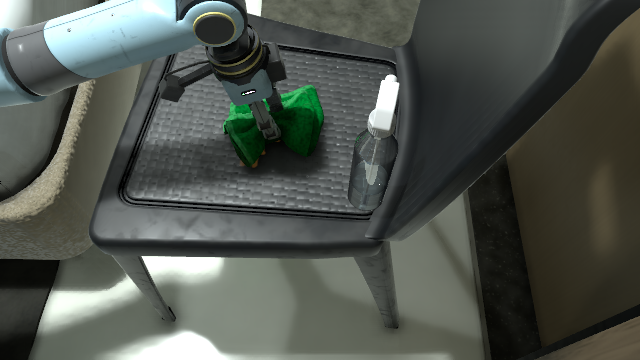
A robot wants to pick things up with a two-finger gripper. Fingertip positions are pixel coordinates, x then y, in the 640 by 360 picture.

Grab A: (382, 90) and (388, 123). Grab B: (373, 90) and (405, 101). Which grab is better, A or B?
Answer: B

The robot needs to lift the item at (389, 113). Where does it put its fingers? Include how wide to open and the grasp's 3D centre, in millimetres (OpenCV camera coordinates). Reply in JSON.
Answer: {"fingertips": [[364, 110], [403, 118]], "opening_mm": 42, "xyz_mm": [67, -69, 526]}

